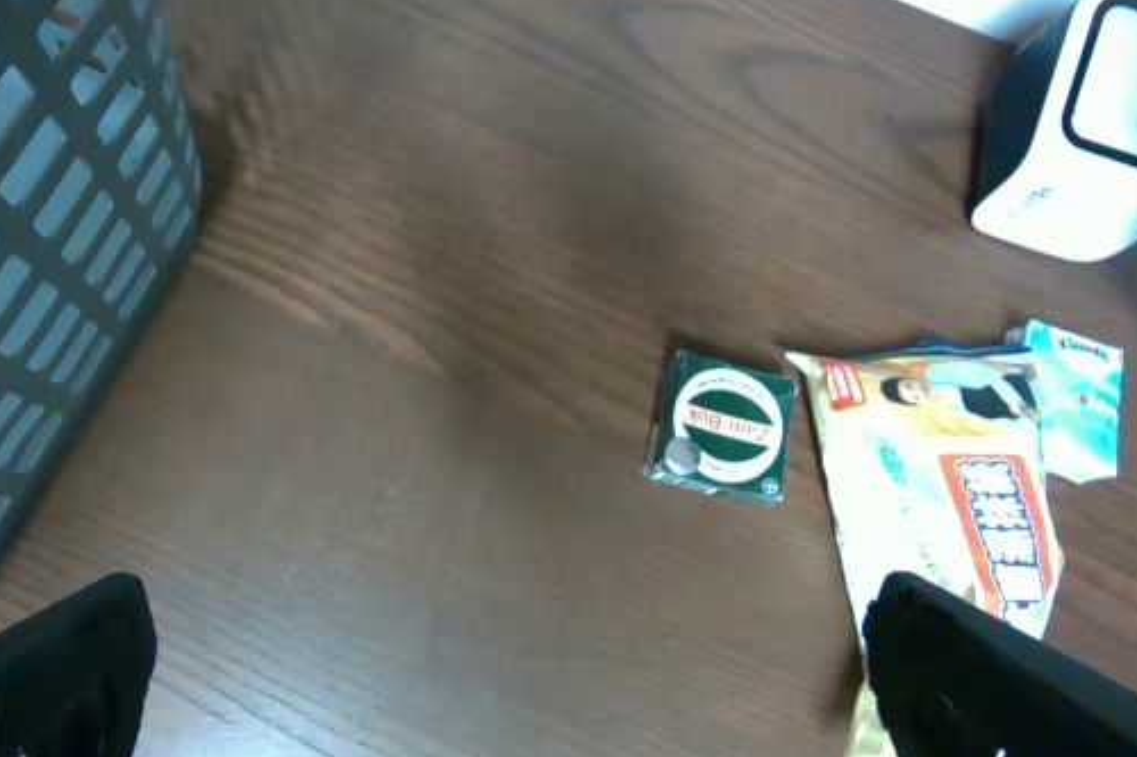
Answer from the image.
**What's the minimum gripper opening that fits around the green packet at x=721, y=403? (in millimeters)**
64 millimetres

